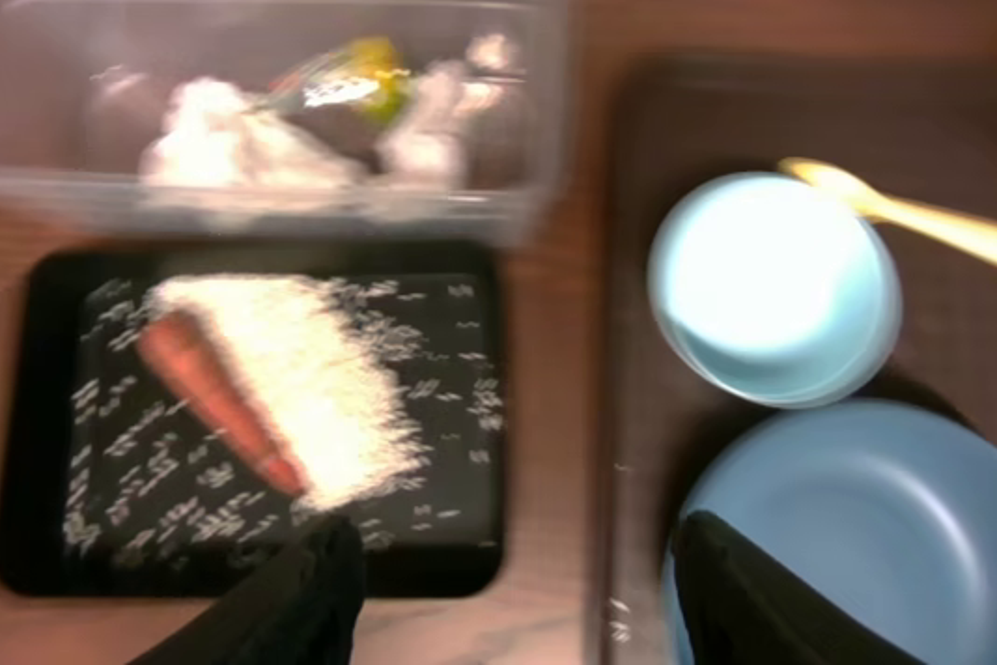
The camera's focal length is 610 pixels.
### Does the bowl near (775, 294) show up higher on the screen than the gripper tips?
Yes.

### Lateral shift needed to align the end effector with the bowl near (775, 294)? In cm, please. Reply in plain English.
Taken left-right from the claw, the bowl near (775, 294) is located 15.5 cm to the right.

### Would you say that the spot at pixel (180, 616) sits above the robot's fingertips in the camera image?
No.

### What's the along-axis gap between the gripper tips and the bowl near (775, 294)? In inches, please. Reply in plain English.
Looking down the gripper's axis, the fingertips are behind the bowl near (775, 294) by 10.2 in.

